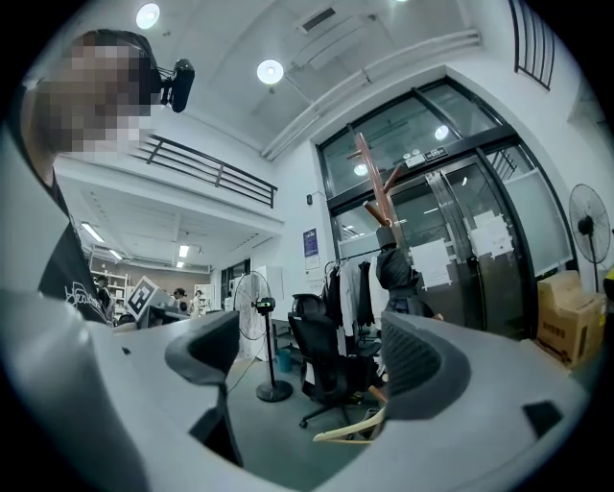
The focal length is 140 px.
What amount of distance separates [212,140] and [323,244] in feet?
10.557

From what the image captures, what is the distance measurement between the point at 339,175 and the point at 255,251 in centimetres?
261.2

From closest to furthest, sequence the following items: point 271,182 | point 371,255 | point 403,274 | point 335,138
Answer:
point 403,274 → point 371,255 → point 335,138 → point 271,182

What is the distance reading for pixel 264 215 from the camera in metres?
2.689

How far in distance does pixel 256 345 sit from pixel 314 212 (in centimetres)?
254.6

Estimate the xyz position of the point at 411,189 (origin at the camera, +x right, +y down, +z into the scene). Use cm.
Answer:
(144.3, -75.7, 169.9)

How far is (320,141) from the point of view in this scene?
2993 mm

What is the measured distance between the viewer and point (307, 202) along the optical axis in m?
2.495

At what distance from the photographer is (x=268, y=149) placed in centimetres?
322.7

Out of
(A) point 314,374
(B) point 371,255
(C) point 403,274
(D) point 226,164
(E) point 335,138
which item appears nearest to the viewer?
(C) point 403,274

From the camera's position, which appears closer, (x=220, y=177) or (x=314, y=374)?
(x=314, y=374)

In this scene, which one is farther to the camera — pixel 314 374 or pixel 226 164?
pixel 226 164

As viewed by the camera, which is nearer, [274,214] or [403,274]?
[403,274]

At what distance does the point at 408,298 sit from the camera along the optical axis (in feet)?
0.736

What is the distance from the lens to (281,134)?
2.862 meters

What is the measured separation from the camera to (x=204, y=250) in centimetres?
389.0

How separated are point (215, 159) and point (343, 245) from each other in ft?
9.492

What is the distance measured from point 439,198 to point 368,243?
114.0 centimetres

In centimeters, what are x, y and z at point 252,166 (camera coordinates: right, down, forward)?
(-128.5, -181.4, 304.2)

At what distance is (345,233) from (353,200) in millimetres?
570

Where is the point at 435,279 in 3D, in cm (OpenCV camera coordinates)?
(151.6, 41.7, 136.9)

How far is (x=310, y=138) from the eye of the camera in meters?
2.888

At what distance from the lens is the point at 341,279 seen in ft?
5.289
